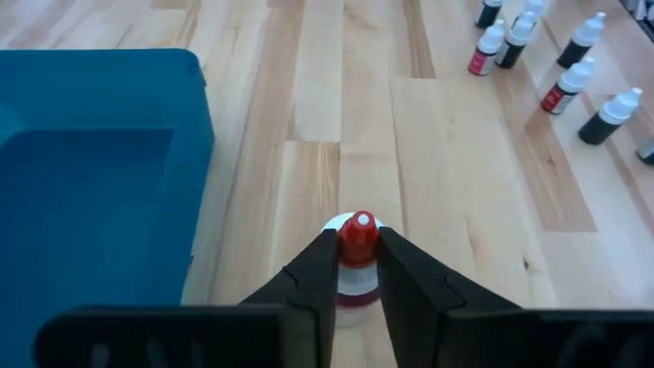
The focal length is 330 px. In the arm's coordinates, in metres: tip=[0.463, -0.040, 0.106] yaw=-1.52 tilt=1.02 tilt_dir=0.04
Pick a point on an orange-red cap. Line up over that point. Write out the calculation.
Orange-red cap: at (358, 233)
Where the gripper would land: (359, 244)
Error right in the image ≈ -0.001 m
Error up in the image ≈ -0.002 m
Image right, in the arm's axes = (cos(yaw), sin(yaw)) = (cos(-1.52), sin(-1.52)) = (0.051, -0.999)
Image up, in the arm's axes = (-sin(yaw), cos(yaw)) = (0.999, 0.051)
Move = error right × image right + error up × image up = -0.001 × (0.051, -0.999) + (-0.002) × (0.999, 0.051) = (-0.002, 0.001) m
Target = tip + move = (0.463, -0.040) + (-0.002, 0.001) = (0.461, -0.039) m
Length of the move = √((-0.002)² + 0.001²) = 0.002 m
Lined up already (within 0.02 m)? 0.002 < 0.02, so yes
